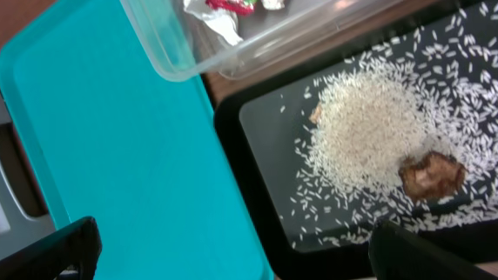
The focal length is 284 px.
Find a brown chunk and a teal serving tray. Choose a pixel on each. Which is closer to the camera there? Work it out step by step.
Brown chunk: at (432, 174), depth ≈ 22.1 cm
Teal serving tray: at (106, 148), depth ≈ 36.8 cm
Comparison: 22.1 < 36.8
Closer to the camera: brown chunk
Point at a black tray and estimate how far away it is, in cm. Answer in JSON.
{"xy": [262, 148], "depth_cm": 29.0}
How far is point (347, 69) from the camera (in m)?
0.250
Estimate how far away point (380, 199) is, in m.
0.255
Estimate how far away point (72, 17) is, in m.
0.357
